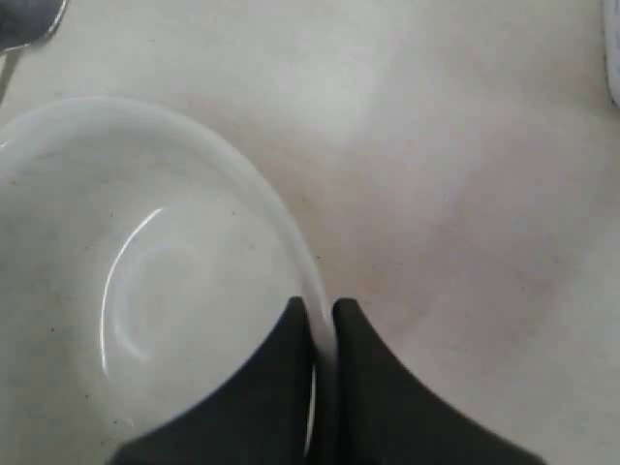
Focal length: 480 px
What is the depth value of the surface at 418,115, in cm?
Depth: 15.3 centimetres.
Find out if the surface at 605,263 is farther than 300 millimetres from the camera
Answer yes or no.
No.
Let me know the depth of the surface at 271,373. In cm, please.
Around 8.0 centimetres.
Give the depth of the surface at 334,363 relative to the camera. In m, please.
Approximately 0.093 metres.
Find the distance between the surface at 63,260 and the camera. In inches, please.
The camera is 5.9 inches from the surface at 63,260.
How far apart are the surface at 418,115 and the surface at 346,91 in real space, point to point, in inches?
About 1.0 inches apart.
